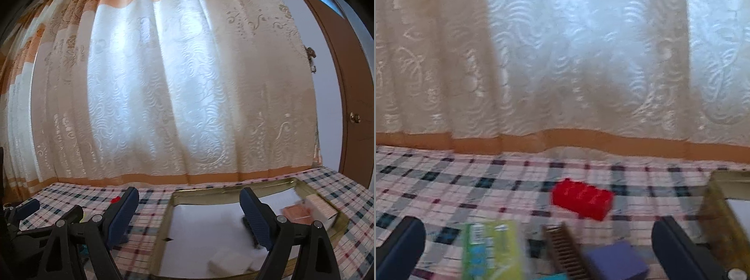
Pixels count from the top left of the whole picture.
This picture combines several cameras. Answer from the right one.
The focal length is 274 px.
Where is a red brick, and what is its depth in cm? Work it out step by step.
Position in the image: (582, 199)
Edge pixels: (552, 190), (610, 209)
Span in pixels = √((610 − 552)² + (209 − 190)²) = 61 px
Real span ≈ 6.6 cm
Distance from the camera = focal length × real span ÷ span in pixels = 274 × 6.6 ÷ 61 = 29.6 cm
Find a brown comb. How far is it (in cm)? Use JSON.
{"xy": [571, 260], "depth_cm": 20.3}
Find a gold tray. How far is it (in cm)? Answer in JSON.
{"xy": [731, 239], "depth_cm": 17.1}
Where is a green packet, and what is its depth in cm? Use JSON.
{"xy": [493, 253], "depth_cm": 19.2}
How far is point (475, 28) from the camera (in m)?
0.335
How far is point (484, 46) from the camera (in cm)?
34.7
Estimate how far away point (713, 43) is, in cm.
29.6
